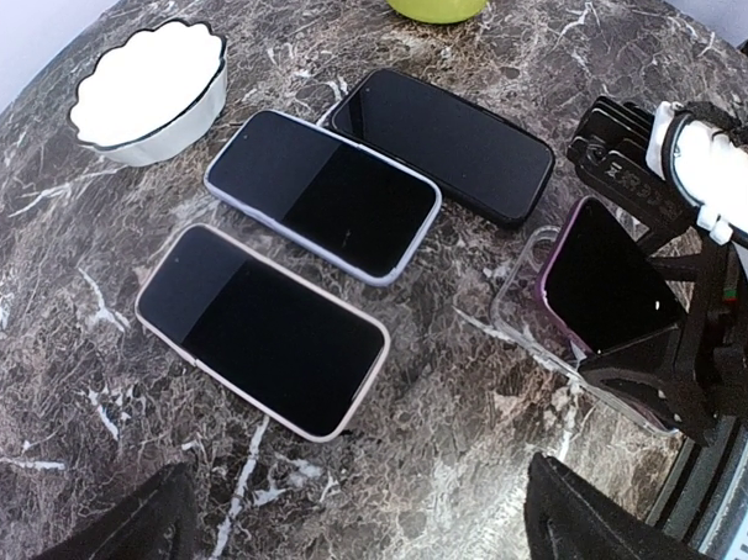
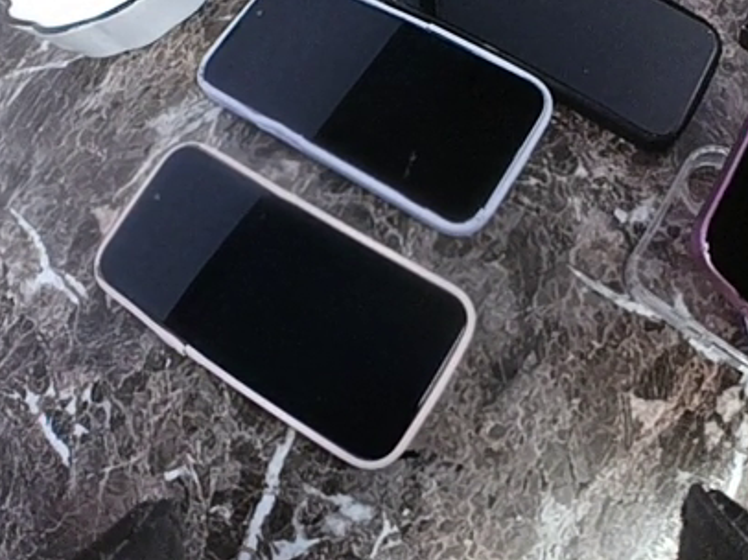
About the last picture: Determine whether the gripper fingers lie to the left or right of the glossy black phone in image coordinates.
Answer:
Left
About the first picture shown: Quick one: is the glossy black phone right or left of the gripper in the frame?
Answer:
Right
